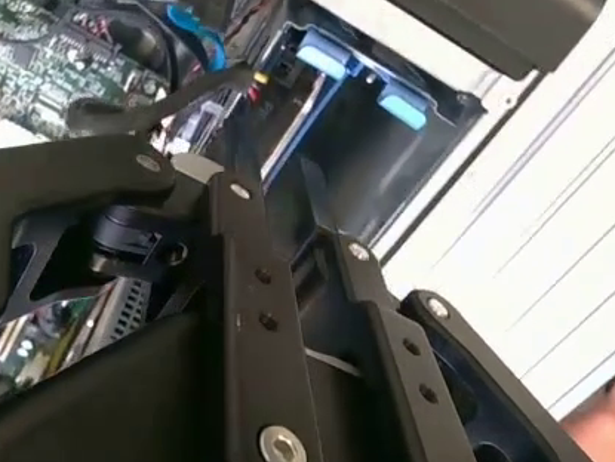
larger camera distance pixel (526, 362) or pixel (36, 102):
Pixel (526, 362).
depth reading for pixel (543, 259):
41 cm.
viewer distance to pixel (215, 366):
8 cm.
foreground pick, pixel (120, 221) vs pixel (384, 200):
Pixel (120, 221).
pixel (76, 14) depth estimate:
30 cm.
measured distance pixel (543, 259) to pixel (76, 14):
33 cm.
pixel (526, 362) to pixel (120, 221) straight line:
41 cm.
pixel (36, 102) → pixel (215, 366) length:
31 cm.
